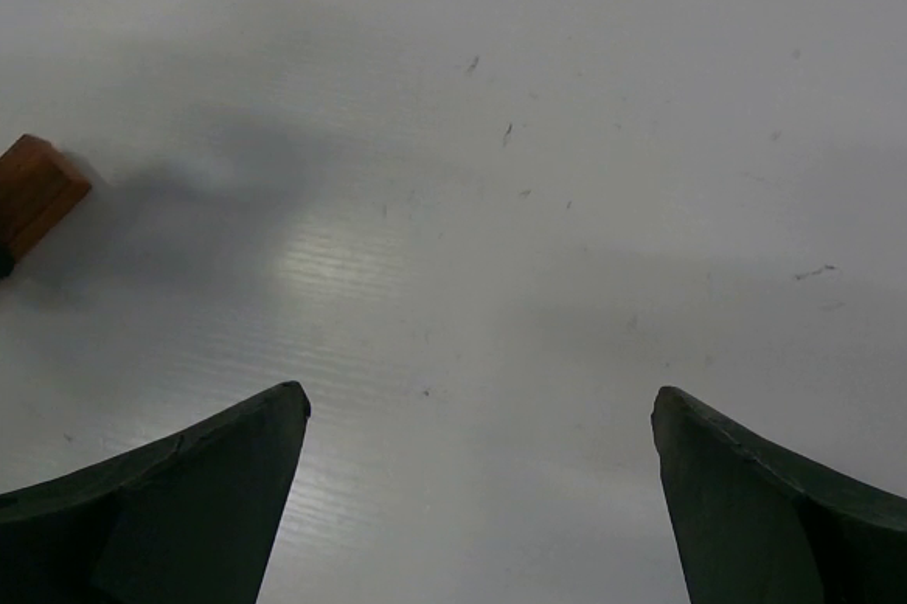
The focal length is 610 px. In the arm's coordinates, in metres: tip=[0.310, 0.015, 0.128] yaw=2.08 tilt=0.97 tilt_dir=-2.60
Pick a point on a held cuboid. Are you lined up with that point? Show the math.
Held cuboid: at (31, 194)
Going straight down, the gripper lands at: (499, 390)
Gap right in the image ≈ -0.207 m
Gap up in the image ≈ 0.084 m
Image right, in the arm's axes = (cos(yaw), sin(yaw)) = (cos(2.08), sin(2.08)) = (-0.487, 0.873)
Image up, in the arm's axes = (-sin(yaw), cos(yaw)) = (-0.873, -0.487)
Move = gap right × image right + gap up × image up = -0.207 × (-0.487, 0.873) + 0.084 × (-0.873, -0.487) = (0.027, -0.222) m
Target = tip + move = (0.310, 0.015) + (0.027, -0.222) = (0.337, -0.207) m
Length of the move = √(0.027² + (-0.222)²) = 0.224 m
Lined up (within 0.02 m)? 0.224 ≥ 0.02, so no
